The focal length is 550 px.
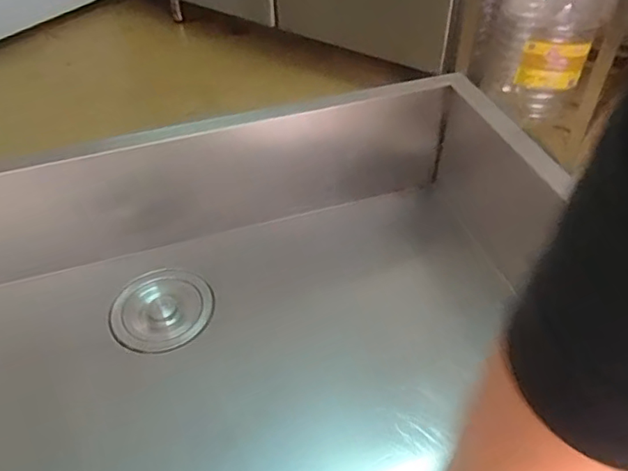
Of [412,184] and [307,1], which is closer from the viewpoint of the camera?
[412,184]

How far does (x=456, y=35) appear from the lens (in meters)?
1.686

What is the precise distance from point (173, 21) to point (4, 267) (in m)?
2.098

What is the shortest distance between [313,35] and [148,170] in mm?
1419

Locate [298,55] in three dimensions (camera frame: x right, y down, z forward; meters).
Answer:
(-0.055, -0.650, 1.990)

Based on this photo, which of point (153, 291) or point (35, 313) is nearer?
point (153, 291)

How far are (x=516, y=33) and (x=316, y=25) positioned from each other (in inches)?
26.02

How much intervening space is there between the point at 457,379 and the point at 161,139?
1.026 m

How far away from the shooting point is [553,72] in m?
1.412

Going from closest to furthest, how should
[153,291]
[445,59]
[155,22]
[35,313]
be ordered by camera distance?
[153,291], [35,313], [445,59], [155,22]

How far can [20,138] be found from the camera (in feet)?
6.147

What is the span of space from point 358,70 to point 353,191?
52.52 inches

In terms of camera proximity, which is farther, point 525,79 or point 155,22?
point 155,22

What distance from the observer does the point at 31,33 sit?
2.278m

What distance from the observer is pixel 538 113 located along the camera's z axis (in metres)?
1.542

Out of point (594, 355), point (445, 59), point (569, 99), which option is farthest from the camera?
point (445, 59)

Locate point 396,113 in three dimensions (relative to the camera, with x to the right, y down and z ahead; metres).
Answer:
(0.101, -0.150, 0.678)

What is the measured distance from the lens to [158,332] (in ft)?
1.858

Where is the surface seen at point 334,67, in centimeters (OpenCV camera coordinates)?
(7.4, -59.6, 196.3)

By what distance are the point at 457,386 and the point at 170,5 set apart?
6.825ft

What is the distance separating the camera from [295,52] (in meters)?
1.995

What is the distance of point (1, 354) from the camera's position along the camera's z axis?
67.5cm

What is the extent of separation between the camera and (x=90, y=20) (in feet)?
7.747
